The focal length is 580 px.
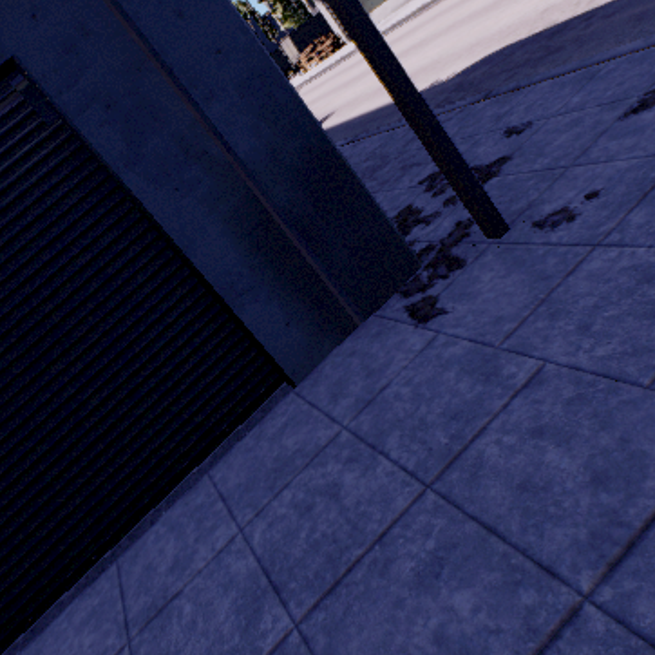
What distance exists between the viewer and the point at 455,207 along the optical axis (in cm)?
761

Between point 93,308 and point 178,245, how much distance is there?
3.77 feet

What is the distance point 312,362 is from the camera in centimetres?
669

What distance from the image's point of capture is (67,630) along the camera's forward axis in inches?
213

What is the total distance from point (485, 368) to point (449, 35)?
731 inches

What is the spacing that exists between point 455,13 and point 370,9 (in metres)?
25.0

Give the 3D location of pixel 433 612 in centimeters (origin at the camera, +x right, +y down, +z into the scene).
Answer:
(54, 154, 348)

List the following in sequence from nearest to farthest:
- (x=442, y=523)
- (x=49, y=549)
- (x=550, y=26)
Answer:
1. (x=442, y=523)
2. (x=49, y=549)
3. (x=550, y=26)

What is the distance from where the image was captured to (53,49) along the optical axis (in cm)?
499

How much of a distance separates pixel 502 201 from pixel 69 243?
4.83 m

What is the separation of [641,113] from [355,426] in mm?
4546

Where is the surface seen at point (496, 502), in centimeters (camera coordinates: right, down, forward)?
(97, 102, 381)

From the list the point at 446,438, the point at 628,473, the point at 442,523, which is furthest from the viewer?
the point at 446,438

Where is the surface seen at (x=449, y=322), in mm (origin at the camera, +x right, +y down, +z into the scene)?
(1072, -75, 5623)

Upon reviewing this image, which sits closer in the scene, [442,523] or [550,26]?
[442,523]

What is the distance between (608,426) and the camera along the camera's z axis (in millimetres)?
3775

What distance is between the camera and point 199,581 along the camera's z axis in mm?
4844

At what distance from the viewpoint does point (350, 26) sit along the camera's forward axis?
5285 mm

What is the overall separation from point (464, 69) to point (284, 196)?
34.7 ft

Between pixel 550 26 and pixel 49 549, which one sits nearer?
pixel 49 549

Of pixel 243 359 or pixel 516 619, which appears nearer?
pixel 516 619

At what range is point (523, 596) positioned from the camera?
3274 mm

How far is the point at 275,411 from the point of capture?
629 cm
